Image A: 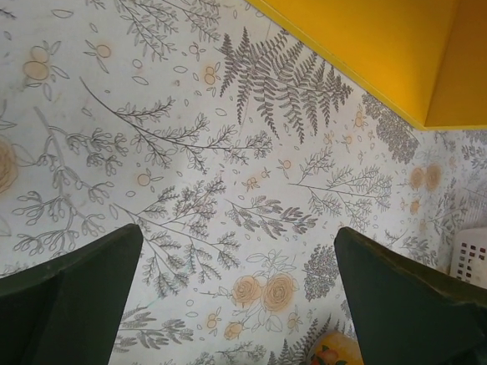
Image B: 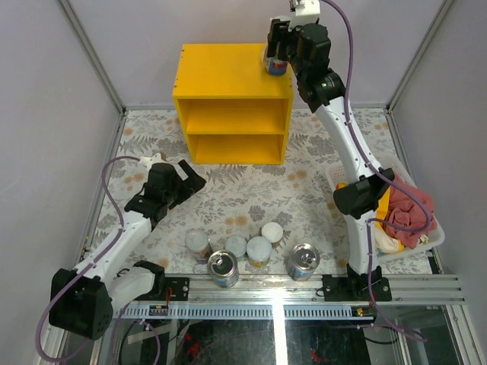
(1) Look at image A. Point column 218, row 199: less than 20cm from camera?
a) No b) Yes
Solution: a
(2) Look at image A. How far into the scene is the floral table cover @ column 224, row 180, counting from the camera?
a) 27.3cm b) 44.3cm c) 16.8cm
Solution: a
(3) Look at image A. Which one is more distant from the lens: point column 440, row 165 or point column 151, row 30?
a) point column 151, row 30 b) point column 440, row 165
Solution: b
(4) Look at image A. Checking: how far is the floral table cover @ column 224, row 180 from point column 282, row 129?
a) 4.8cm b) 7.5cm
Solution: b
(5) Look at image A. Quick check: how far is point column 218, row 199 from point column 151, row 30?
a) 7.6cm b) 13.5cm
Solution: b
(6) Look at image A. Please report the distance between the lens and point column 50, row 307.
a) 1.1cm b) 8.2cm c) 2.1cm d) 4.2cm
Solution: b
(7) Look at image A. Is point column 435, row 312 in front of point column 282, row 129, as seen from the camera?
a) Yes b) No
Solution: a
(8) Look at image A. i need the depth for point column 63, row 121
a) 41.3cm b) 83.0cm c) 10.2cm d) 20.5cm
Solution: d
